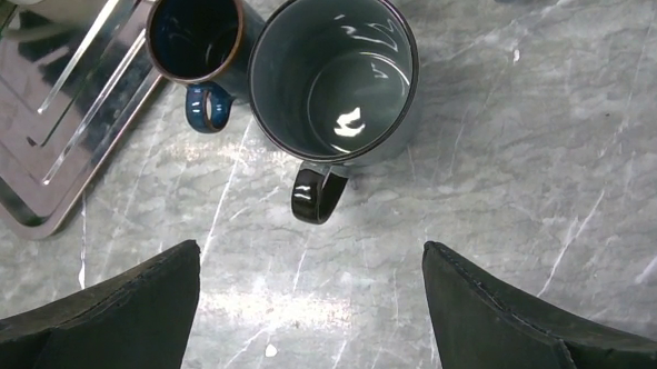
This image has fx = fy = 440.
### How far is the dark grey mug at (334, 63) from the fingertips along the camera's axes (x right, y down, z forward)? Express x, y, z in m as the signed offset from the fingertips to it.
(0.011, -0.111, 0.152)

